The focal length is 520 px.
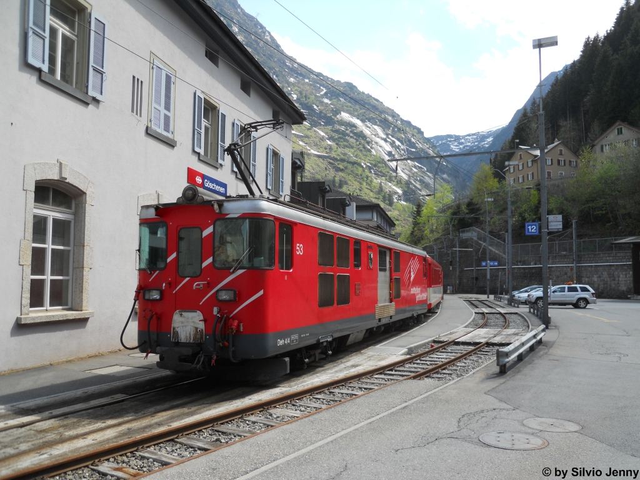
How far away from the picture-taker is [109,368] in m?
10.3

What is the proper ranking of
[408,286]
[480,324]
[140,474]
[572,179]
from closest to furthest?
[140,474], [408,286], [480,324], [572,179]

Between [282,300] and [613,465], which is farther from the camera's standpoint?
[282,300]

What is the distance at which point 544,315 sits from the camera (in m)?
19.5

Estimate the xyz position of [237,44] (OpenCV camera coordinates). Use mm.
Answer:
(-2778, -6553, 17547)

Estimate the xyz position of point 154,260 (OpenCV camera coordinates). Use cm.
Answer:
(-282, 36, 893)

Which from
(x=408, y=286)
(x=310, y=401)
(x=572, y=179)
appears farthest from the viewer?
(x=572, y=179)

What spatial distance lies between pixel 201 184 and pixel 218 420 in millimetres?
10753

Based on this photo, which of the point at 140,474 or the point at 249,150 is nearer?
the point at 140,474

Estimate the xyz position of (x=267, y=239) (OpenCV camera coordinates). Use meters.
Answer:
(-0.83, -0.01, 8.35)

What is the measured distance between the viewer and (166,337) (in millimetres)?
8547

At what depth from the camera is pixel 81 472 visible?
496 cm

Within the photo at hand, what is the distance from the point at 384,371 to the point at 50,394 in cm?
611

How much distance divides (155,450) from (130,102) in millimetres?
9907

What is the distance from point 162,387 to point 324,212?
17.7 ft

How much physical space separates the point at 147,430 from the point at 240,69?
15.2 m

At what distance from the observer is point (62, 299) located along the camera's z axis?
11.4 metres

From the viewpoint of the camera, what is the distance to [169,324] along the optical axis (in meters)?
8.53

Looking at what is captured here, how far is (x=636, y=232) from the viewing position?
59.3 meters

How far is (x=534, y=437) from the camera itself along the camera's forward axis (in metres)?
6.01

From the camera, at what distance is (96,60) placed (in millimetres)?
11875

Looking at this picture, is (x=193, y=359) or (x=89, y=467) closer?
(x=89, y=467)

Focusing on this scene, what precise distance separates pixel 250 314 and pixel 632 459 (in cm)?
521
